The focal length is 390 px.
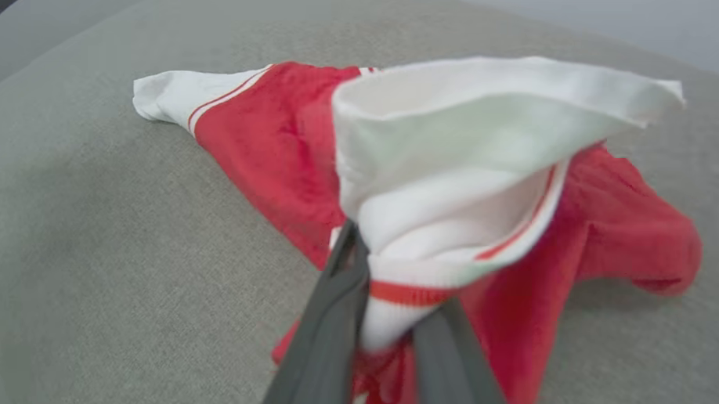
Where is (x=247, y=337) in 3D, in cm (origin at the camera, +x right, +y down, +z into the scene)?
(-5.9, 7.2, 20.7)

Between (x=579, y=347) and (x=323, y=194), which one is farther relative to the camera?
(x=323, y=194)

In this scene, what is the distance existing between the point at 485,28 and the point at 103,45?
1.453ft

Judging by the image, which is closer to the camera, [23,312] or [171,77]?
[23,312]

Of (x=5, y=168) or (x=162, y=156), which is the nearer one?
(x=162, y=156)

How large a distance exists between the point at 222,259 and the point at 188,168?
0.091 m

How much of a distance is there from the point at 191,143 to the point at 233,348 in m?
0.171

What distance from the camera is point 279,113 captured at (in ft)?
0.885

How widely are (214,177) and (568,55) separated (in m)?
0.285

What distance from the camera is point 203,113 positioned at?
279 millimetres

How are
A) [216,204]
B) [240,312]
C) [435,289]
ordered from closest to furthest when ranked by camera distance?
[435,289] < [240,312] < [216,204]

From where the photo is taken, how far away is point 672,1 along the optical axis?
39.2 centimetres

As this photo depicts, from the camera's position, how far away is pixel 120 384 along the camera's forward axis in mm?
214

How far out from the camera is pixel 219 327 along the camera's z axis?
0.702ft

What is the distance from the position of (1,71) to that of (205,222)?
33.47 inches

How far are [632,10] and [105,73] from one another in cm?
60.3

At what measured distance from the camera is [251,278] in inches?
8.84

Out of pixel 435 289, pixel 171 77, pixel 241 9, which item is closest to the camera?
pixel 435 289

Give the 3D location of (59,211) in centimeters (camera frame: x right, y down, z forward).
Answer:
(-23.3, 0.8, 30.5)

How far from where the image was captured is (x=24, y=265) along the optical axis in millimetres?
285

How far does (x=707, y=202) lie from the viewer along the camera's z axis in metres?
0.191

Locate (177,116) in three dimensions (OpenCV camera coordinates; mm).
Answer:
(-144, -68, 309)

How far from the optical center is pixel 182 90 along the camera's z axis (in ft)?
1.047
